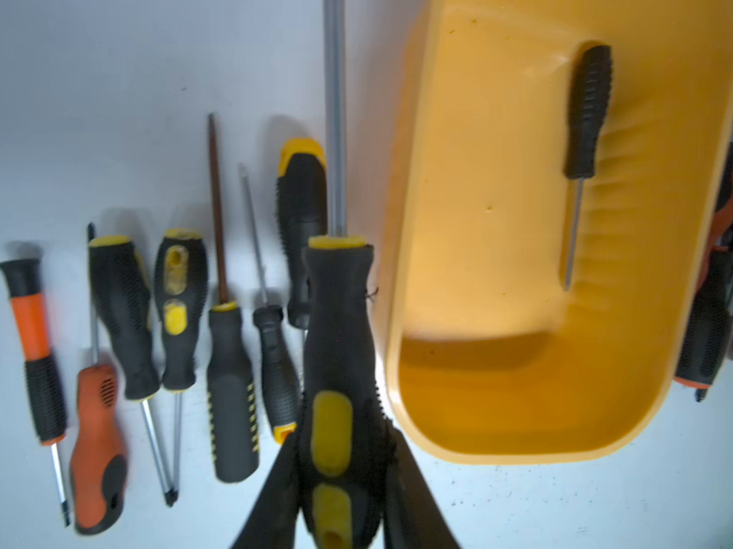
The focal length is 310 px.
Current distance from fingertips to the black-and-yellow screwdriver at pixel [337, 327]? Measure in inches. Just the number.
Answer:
1.6
